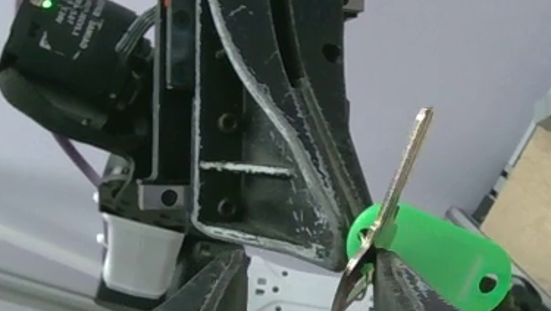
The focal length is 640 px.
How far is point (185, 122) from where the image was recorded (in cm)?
24.0

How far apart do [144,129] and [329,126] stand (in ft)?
0.53

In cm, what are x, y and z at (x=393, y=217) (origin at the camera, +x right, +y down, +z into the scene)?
(2.9, 1.5, 15.6)

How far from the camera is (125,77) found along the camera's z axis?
29.8cm

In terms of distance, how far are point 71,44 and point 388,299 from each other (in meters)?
0.22

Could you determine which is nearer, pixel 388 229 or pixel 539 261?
pixel 388 229

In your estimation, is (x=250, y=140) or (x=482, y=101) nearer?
(x=250, y=140)

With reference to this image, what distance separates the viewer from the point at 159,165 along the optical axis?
0.24 metres

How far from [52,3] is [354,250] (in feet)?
0.64

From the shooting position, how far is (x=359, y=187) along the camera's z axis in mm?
174

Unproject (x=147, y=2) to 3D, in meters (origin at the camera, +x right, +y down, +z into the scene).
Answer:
(-0.152, -0.183, 0.785)

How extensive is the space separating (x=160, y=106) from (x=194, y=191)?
35mm

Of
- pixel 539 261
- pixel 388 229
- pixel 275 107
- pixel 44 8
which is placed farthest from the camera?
pixel 539 261

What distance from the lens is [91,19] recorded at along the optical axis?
0.29 meters

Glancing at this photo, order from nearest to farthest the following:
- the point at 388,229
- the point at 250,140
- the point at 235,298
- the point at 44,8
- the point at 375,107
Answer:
the point at 235,298
the point at 388,229
the point at 250,140
the point at 44,8
the point at 375,107

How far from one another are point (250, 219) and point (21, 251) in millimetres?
793

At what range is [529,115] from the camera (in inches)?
33.66

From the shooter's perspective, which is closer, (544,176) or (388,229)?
(388,229)

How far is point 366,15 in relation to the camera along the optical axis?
2.619 feet

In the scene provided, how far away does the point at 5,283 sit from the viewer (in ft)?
2.55

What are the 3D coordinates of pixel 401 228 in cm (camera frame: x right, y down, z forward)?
(3.1, 1.8, 15.6)

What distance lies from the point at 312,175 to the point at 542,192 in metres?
0.65

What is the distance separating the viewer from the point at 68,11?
0.951 ft
